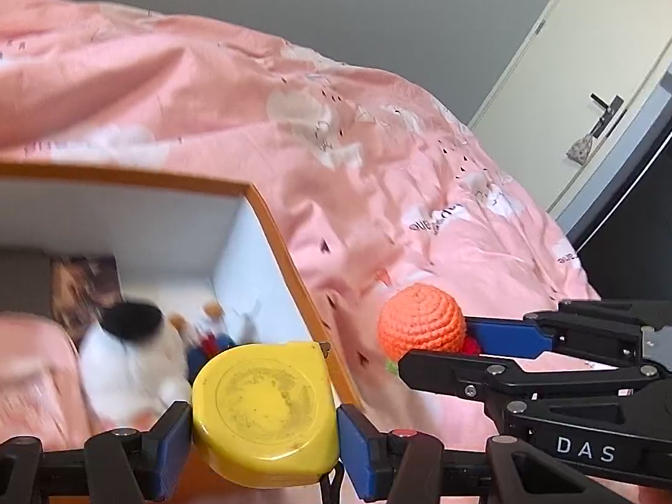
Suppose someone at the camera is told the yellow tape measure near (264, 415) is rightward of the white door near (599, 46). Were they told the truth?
no

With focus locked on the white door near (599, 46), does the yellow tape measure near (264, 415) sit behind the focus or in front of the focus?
in front of the focus

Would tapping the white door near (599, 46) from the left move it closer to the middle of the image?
no

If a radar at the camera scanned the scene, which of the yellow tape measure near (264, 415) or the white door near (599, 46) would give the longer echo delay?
the white door

